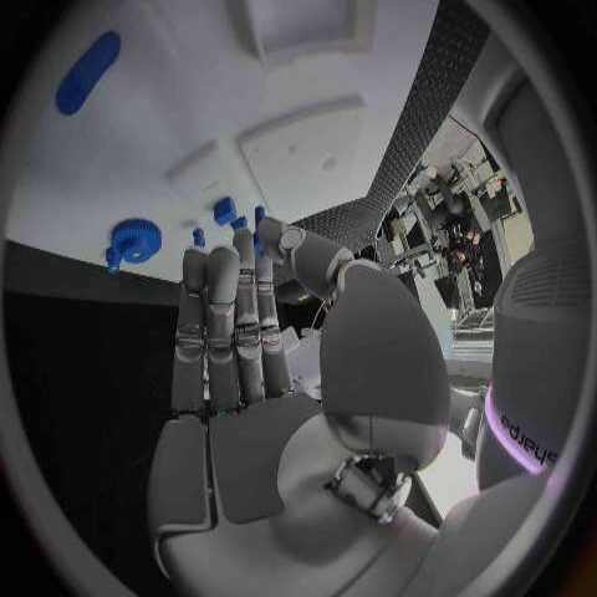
Where along the depth axis is the surface at <406, 152>, counting from the camera?
Answer:
About 6.6 inches.
What's the depth of the surface at <224, 152> in this frame?
Answer:
4.4 inches, roughly.
What's the depth to the surface at <241, 192>?
Answer:
6.3 inches from the camera.
Along the viewing direction, how far away is the surface at <157, 282>?
Answer:
Somewhere near 10.3 inches.
